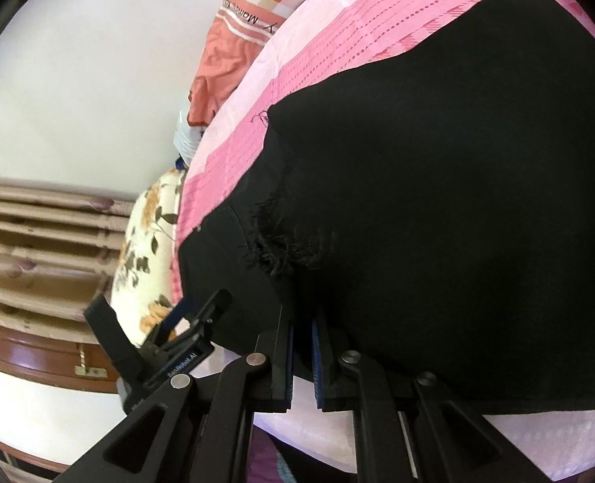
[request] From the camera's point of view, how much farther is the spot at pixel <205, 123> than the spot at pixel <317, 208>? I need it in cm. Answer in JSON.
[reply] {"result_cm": 38.6}
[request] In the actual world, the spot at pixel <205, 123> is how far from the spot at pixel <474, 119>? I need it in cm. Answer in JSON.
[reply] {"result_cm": 61.2}
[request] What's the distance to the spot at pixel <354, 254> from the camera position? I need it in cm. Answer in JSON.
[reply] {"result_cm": 12.9}
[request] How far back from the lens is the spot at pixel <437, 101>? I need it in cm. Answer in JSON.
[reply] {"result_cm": 9.6}
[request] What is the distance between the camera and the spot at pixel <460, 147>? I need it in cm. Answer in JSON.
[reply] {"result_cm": 8.8}
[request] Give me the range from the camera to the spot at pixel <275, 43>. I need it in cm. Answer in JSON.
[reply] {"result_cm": 32.0}
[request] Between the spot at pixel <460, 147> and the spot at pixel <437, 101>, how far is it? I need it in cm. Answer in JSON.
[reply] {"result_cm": 3.0}
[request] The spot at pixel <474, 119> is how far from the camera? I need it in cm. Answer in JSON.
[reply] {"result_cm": 8.1}
